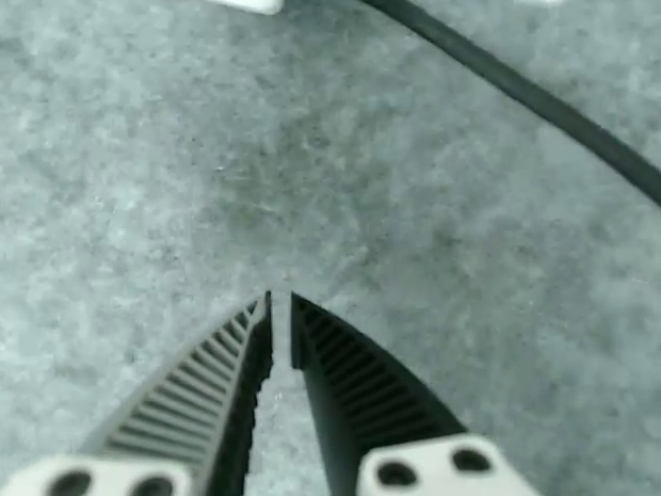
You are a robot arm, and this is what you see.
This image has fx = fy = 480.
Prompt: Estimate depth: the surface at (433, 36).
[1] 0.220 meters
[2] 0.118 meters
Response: [2]

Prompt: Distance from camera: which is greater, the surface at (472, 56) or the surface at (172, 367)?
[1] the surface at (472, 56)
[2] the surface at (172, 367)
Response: [1]

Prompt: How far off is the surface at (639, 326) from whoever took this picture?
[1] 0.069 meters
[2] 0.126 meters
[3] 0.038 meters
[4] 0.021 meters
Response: [2]

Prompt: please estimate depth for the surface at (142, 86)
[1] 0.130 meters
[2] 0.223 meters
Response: [1]

